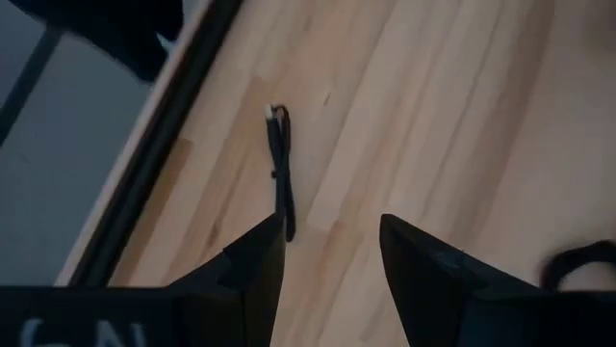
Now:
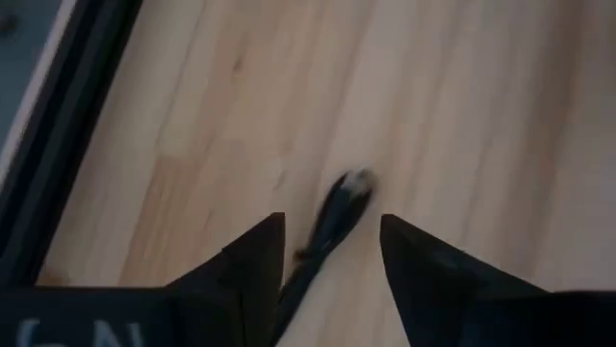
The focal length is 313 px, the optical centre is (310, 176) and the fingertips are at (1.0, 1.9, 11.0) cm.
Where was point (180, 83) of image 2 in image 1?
[270, 32]
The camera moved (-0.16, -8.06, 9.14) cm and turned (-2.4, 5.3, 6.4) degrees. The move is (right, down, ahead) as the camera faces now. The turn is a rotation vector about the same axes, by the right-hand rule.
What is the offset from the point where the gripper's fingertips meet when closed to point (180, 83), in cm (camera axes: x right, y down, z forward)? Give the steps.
Same point in image 1: (270, 32)
Lens distortion: small
With the camera's turn undone = (270, 32) rotated by (2.4, -5.3, -6.4) degrees = (222, 20)
Disparity in y = 20 - 83 = -63 px
Pixels from centre = 20 - 176 = -156 px
Depth = (focal length × move down - pixels from centre × move ahead) / disparity = (313 × (-8.06) - (-156) × 9.14) / (-63) = (-2522.78 - (-1425.84)) / (-63) = -1096.94 / (-63) = 17.4 cm
Right of the camera = (x - centre x) × depth / focal length = (180 - 310) × 17.4 / 313 = -7.2 cm
Down from the camera = (y - centre y) × depth / focal length = (83 - 176) × 17.4 / 313 = -5.2 cm
Offset = (right, down, depth) - fingertips = (-7.2, -5.2, 17.4) - (1.0, 1.9, 11.0) = (-8.2, -7.1, 6.4) cm
Would the fingertips close on that exact spot? no
